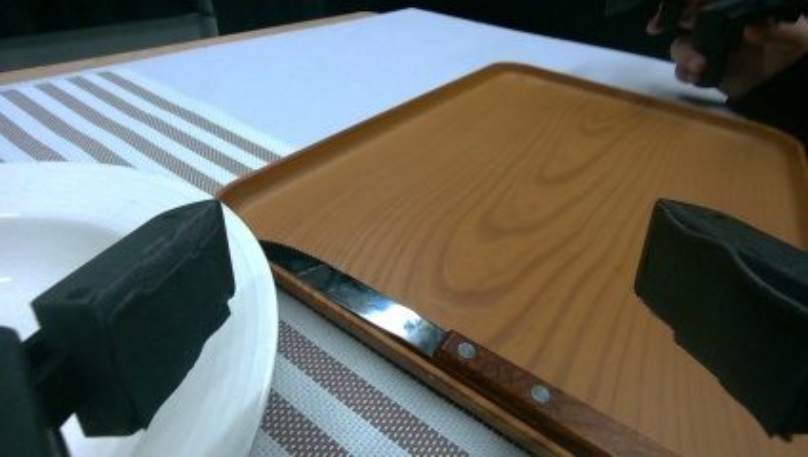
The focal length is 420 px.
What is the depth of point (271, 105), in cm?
33.7
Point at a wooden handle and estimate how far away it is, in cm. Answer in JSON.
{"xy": [574, 423], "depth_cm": 11.8}
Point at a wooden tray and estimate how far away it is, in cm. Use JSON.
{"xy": [475, 198], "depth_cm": 24.2}
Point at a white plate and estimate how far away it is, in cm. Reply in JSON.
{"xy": [75, 204], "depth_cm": 16.6}
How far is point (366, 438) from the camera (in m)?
0.131
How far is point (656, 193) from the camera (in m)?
0.267
